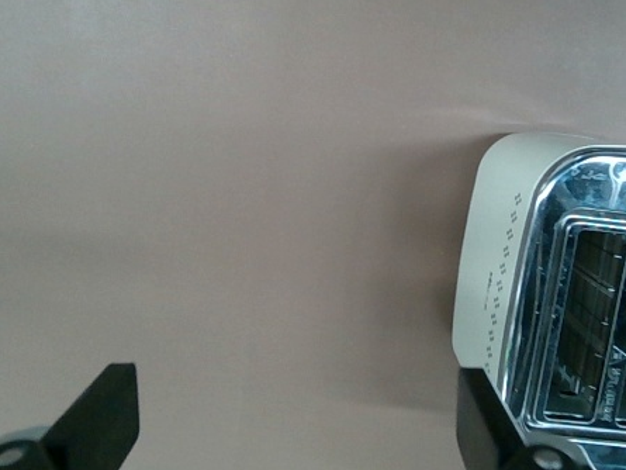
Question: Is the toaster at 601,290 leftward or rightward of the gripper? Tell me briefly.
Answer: The toaster at 601,290? right.

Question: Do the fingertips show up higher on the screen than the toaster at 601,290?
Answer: No.

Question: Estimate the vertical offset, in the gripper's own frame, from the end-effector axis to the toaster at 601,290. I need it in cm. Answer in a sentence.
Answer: It's 4.2 centimetres down.

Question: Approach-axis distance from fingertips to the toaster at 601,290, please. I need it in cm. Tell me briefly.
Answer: Still 21.0 centimetres.

